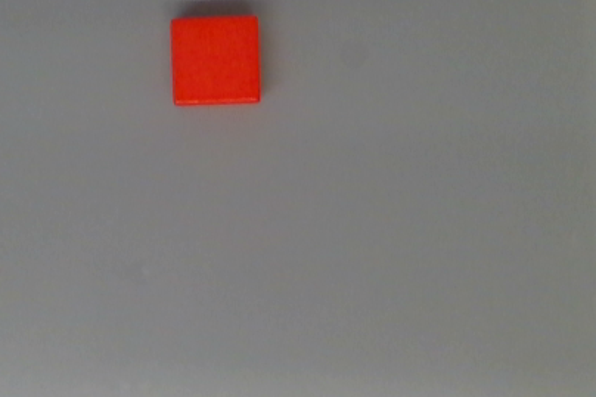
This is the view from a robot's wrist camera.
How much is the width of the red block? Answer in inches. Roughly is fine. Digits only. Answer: 2
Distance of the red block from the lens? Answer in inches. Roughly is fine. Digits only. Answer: 18
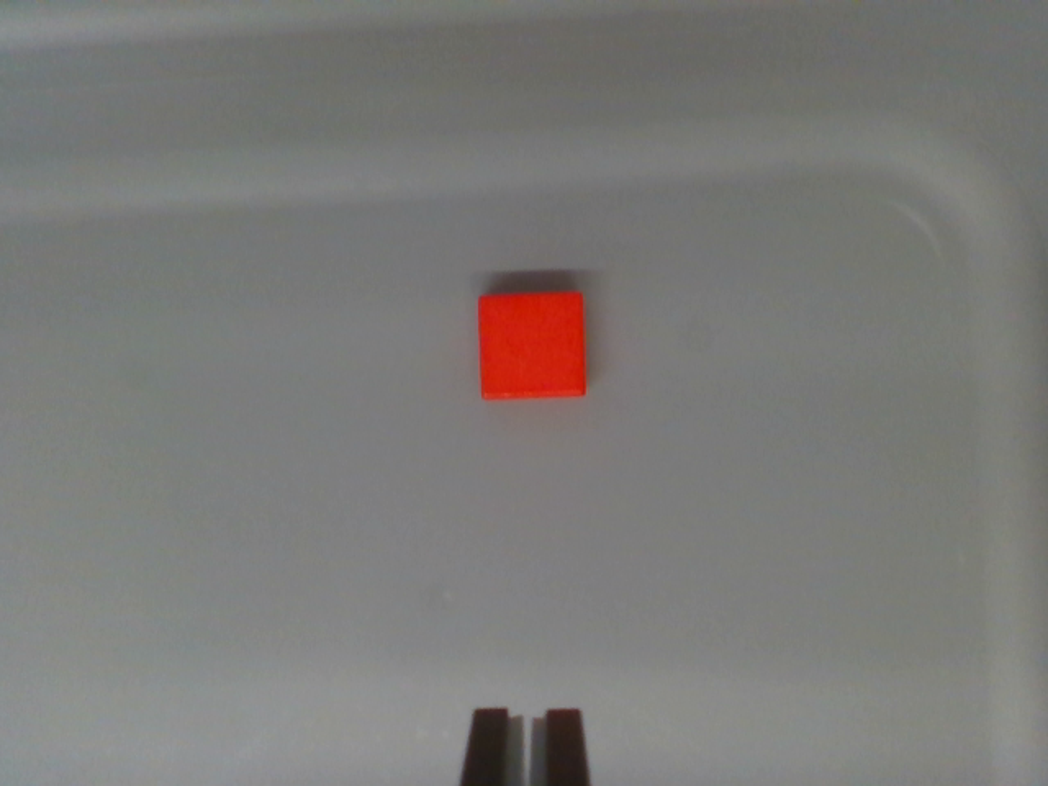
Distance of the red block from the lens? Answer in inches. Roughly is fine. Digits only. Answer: 17
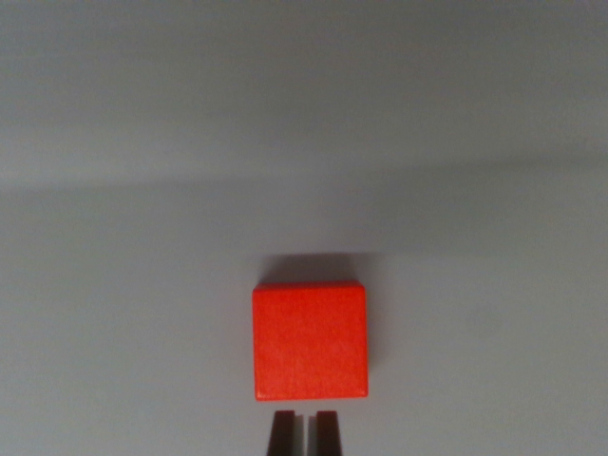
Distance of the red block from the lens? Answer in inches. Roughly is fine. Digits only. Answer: 9
